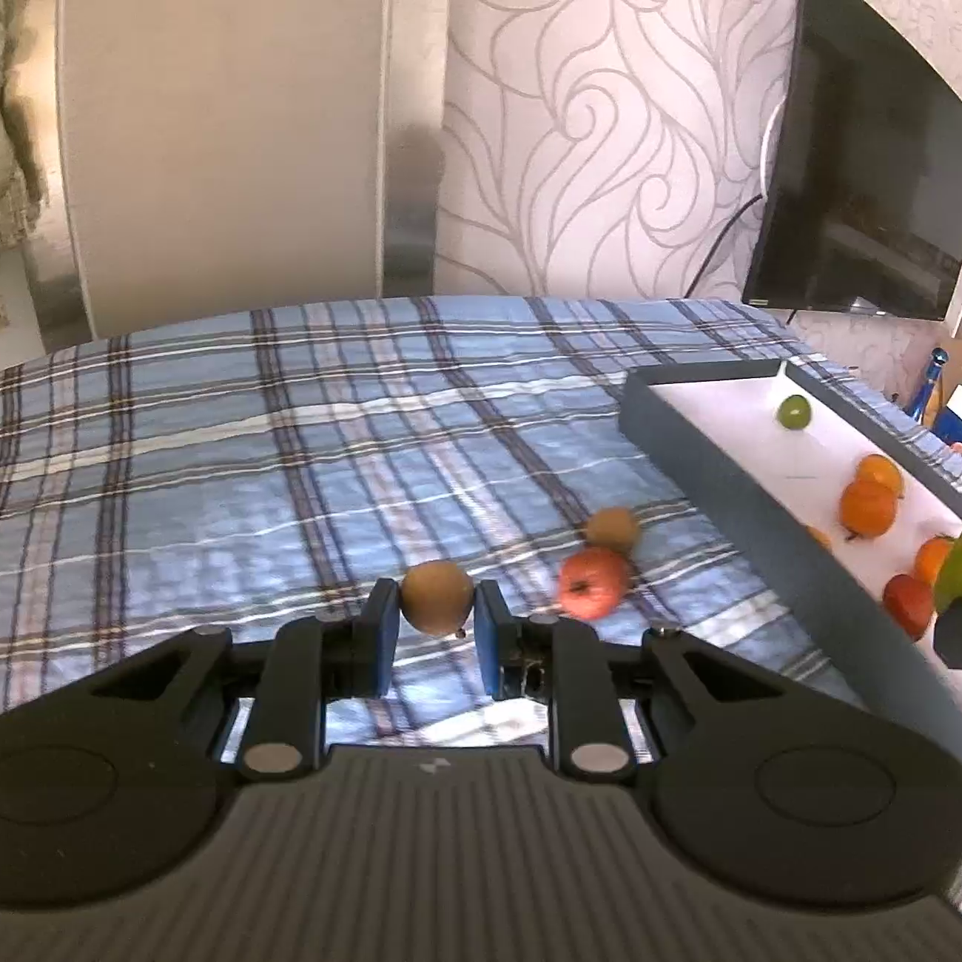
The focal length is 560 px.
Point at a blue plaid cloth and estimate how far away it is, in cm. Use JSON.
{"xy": [78, 505], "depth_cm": 25.7}
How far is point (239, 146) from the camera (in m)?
0.40
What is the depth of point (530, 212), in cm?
57.4
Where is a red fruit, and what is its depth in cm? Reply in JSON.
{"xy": [593, 579], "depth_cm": 21.6}
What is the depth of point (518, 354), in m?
0.42
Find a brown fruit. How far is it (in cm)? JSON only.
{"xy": [436, 589], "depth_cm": 14.4}
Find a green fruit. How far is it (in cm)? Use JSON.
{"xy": [794, 412], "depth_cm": 35.3}
